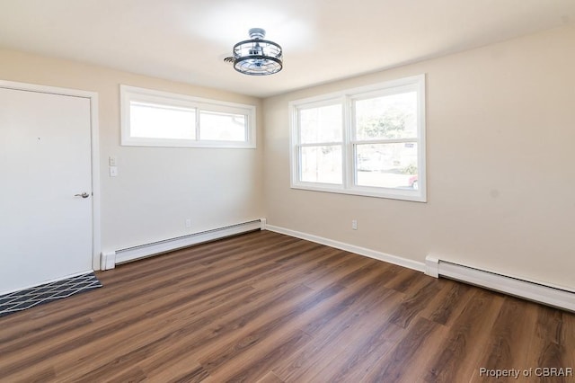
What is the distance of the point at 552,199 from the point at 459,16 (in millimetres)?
1780

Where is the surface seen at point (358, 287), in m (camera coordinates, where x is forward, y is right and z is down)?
(2.95, 0.75, 1.00)

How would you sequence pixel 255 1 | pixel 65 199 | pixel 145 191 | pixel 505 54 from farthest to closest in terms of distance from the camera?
pixel 145 191, pixel 65 199, pixel 505 54, pixel 255 1

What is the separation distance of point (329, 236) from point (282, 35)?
2849 mm

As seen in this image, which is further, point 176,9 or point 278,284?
point 278,284

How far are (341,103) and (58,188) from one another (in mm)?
3665

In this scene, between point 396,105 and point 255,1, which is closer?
point 255,1

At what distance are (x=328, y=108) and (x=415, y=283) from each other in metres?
2.73

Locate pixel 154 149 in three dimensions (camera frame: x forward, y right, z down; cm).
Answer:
(391, -185, -58)

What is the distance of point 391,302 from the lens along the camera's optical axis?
263 cm

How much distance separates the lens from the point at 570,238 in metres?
2.45

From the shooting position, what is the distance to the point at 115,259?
3.56 m

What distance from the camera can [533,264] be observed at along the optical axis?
2639 mm

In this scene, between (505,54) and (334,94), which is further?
(334,94)

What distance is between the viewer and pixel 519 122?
8.62ft

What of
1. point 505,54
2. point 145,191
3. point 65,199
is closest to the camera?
point 505,54

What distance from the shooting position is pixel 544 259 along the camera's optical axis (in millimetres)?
2574

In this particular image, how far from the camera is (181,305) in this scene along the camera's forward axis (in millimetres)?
2607

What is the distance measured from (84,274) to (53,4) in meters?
2.73

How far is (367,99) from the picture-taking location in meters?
3.84

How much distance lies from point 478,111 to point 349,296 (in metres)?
2.26

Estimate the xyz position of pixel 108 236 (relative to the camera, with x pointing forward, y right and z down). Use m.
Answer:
(3.54, -2.25, 0.57)

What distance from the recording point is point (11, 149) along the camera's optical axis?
285cm
